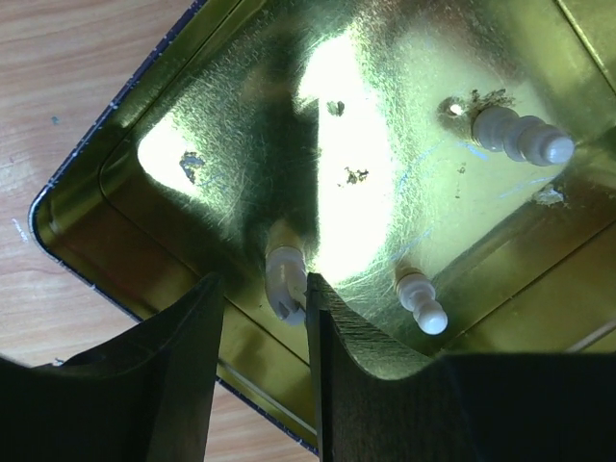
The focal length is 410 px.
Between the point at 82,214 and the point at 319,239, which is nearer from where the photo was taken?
the point at 82,214

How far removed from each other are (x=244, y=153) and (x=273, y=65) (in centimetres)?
3.4

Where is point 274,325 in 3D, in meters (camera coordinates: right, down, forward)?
(-0.016, 0.044, 0.192)

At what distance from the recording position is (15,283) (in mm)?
178

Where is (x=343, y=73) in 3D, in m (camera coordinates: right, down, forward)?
(0.013, -0.058, 0.153)

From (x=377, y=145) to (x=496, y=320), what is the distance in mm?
98

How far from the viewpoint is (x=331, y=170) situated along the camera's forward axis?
0.17 m

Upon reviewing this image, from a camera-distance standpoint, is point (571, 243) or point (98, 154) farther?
point (571, 243)

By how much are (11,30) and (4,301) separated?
117mm

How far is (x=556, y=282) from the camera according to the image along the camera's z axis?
0.18m

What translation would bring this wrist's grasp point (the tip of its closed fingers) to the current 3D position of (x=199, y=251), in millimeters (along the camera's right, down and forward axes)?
(-31, -10, 28)

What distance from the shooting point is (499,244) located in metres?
0.19

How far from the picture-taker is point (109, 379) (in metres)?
0.05

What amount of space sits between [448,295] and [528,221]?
0.05m

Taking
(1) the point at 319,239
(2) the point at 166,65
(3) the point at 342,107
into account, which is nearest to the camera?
(2) the point at 166,65

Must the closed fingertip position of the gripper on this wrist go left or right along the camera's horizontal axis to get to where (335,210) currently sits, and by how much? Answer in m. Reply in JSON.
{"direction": "right", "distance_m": 0.027}

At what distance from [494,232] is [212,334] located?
0.424ft

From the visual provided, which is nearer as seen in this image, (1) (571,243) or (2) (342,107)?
(2) (342,107)

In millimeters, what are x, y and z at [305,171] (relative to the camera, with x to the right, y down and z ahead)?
(-1, -24, 166)

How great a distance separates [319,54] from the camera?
0.491 feet

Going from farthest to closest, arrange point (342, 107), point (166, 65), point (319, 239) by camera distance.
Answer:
point (319, 239)
point (342, 107)
point (166, 65)

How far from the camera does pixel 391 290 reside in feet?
0.62

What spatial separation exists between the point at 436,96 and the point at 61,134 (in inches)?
5.74

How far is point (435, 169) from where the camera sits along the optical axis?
0.17m

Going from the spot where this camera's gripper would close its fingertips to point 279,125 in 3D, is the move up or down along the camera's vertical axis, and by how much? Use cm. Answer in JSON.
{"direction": "up", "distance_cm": 5.9}

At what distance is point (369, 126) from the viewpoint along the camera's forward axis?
0.16 m

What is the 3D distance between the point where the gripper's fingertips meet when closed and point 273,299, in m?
0.007
